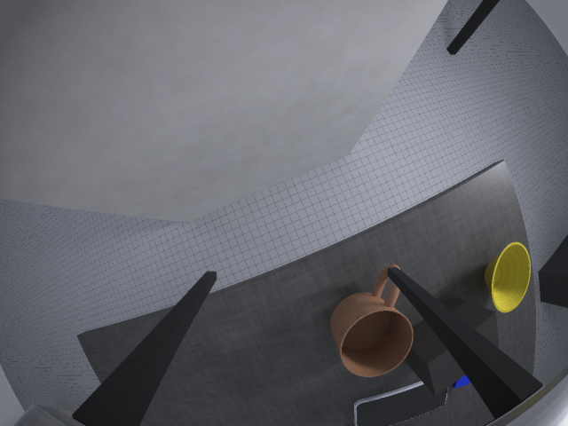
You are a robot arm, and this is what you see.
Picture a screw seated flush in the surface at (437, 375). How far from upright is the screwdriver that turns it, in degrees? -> 0
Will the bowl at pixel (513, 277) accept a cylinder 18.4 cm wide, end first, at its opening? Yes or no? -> No.
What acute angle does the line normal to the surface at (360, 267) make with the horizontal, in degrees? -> 90
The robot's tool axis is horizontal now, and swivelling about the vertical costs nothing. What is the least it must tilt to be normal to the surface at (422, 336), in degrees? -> 0
